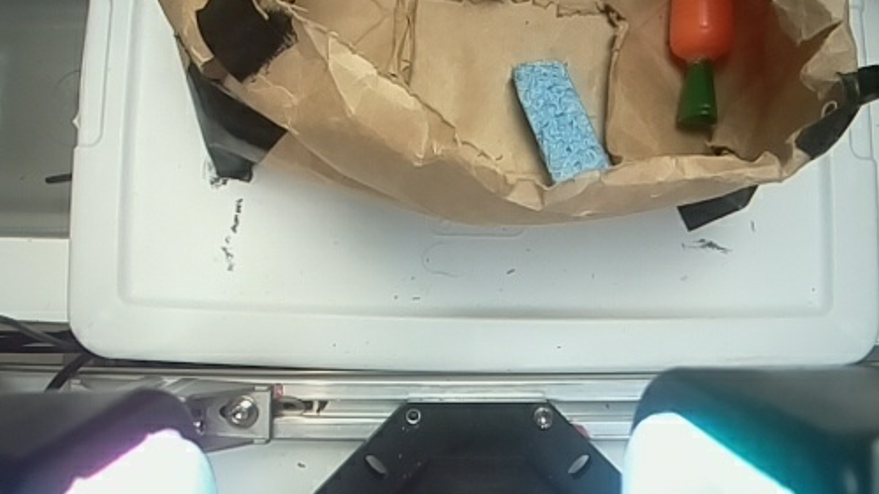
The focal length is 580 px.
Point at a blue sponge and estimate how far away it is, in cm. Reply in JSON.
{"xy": [572, 150], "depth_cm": 26.5}
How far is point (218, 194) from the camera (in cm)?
28.3
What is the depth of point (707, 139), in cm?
27.6
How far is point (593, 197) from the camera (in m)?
0.161
